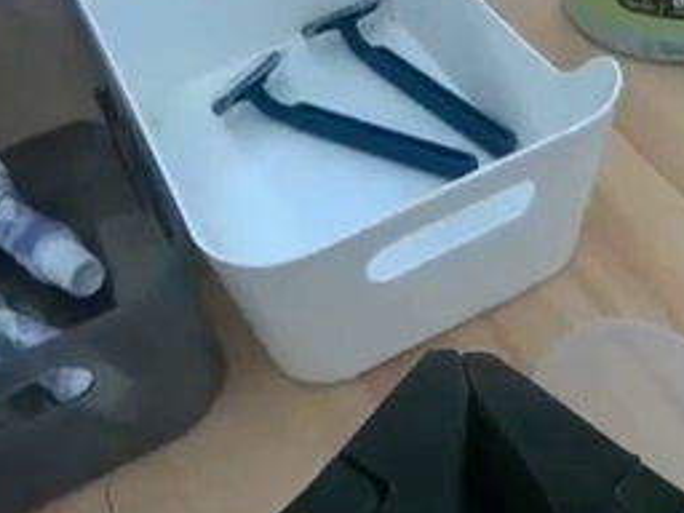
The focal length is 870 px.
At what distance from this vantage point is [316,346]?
0.275 metres

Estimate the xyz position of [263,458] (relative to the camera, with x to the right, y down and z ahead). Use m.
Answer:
(-0.025, 0.066, 0.287)

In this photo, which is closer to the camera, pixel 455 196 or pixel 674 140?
pixel 455 196

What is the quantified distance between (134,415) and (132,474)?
32 mm

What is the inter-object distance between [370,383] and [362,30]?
0.181 m

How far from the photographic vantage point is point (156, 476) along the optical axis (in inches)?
11.41

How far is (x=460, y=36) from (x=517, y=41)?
5.0 cm

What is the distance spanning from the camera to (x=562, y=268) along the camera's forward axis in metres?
0.310

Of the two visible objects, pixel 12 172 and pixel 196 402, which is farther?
pixel 12 172

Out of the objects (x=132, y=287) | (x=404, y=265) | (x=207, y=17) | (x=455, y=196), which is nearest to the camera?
(x=455, y=196)

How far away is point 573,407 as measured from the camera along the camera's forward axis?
28.0 centimetres

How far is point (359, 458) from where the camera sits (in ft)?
0.245

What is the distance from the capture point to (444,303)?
28.6cm

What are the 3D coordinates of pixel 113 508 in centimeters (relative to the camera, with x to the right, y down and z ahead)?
(-7.3, 8.1, 28.5)

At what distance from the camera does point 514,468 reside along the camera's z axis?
0.075 metres

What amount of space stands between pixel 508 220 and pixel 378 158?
3.99 inches

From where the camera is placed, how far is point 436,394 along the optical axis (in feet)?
0.294

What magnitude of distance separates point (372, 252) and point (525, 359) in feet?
0.269

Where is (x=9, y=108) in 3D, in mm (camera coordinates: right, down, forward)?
(-145, -65, 386)

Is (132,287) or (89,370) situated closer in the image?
(89,370)

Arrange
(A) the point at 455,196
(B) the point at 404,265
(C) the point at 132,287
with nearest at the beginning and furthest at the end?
(A) the point at 455,196 < (B) the point at 404,265 < (C) the point at 132,287

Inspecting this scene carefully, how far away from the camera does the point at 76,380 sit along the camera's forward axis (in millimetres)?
243

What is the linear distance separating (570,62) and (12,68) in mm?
242
